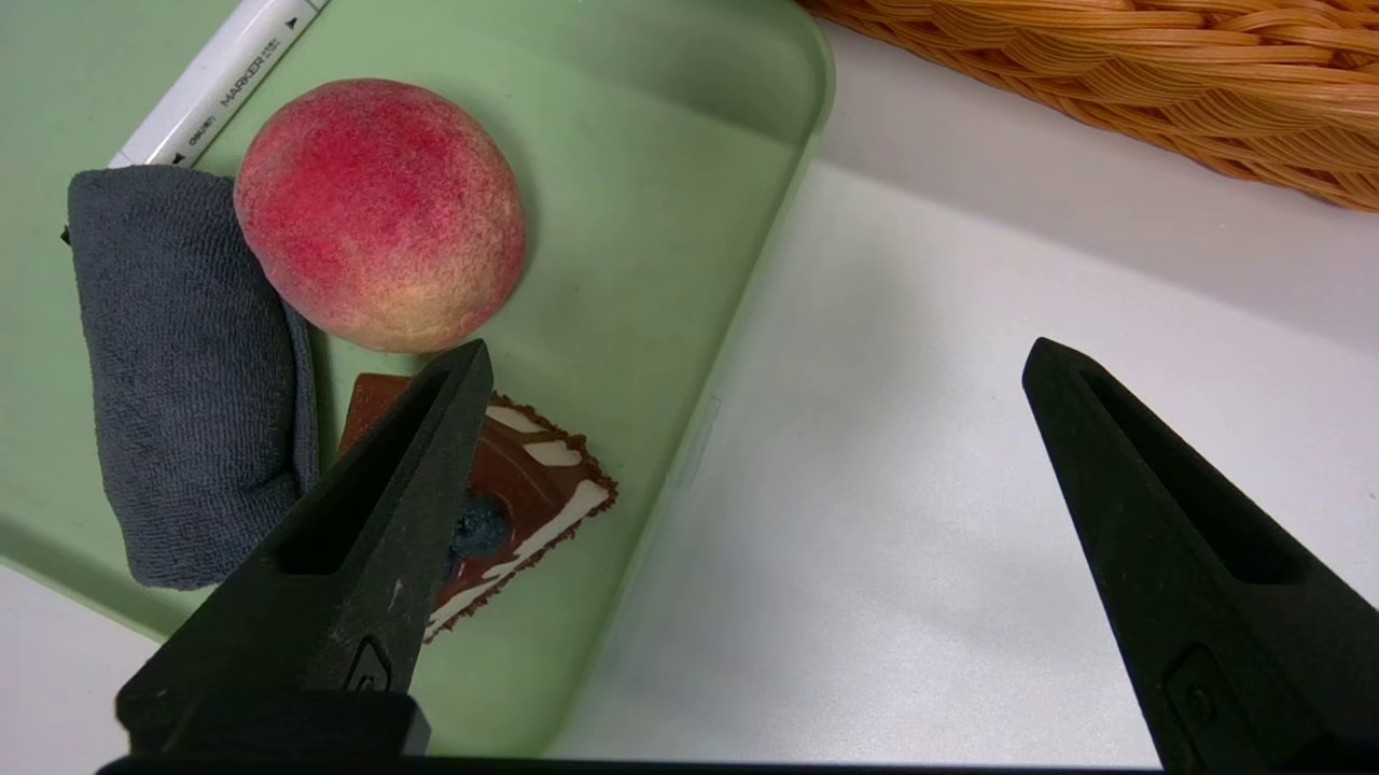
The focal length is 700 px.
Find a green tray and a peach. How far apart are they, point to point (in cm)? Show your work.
Green tray: pixel (649, 100), depth ~ 23.4 cm
Peach: pixel (375, 184), depth ~ 16.7 cm
Gap across the image ~ 7.8 cm
Depth gap = 23.4 - 16.7 = 6.7 cm
Distance = sqrt(gap across the image**2 + depth gap**2) = sqrt(7.8**2 + 6.7**2) = 10.3 cm
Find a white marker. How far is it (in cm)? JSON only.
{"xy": [246, 46], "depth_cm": 23.5}
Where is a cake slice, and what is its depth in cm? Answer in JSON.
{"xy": [543, 488], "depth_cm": 18.1}
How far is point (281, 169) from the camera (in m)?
0.16
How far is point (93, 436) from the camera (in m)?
0.24
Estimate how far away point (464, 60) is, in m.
0.24
